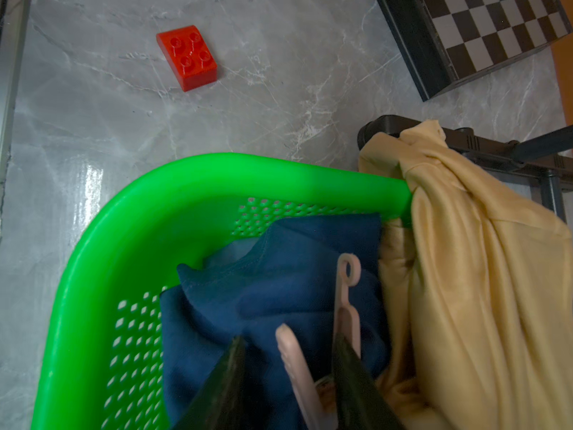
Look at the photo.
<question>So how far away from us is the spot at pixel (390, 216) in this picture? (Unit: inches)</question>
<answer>5.8 in</answer>
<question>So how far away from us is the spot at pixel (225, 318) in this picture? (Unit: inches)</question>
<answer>4.0 in</answer>
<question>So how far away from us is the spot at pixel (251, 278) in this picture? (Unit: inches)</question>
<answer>4.4 in</answer>
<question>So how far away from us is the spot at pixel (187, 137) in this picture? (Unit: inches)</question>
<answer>8.1 in</answer>
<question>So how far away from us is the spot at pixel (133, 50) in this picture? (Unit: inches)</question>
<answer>7.9 in</answer>
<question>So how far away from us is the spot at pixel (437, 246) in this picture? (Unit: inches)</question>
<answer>4.5 in</answer>
